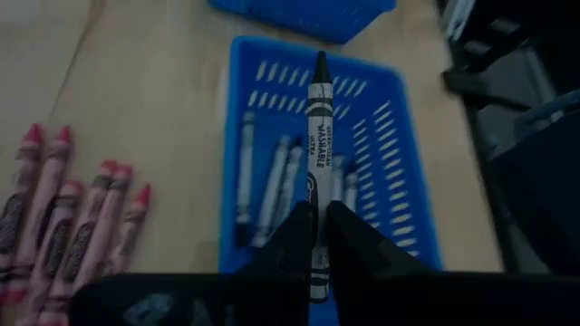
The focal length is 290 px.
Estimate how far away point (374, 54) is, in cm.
28.5
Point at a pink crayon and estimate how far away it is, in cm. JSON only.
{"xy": [59, 148], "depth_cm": 16.1}
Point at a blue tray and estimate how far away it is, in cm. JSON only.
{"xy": [270, 63], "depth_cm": 17.8}
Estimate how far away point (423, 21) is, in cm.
33.6
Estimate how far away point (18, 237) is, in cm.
14.0
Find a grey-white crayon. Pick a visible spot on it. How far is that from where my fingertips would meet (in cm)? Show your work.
Where the fingertips would meet: pixel (319, 216), depth ≈ 11.0 cm
Grey-white crayon: pixel (319, 188), depth ≈ 10.3 cm
Forward = object depth - fingertip depth = 10.3 - 11.0 = -0.7 cm
Right of the fingertips ≈ 0.0 cm
Down from the fingertips ≈ -1.1 cm
Distance = sqrt(forward^2 + right^2 + down^2) = sqrt((-0.7)^2 + 0.0^2 + (-1.1)^2) = 1.3 cm
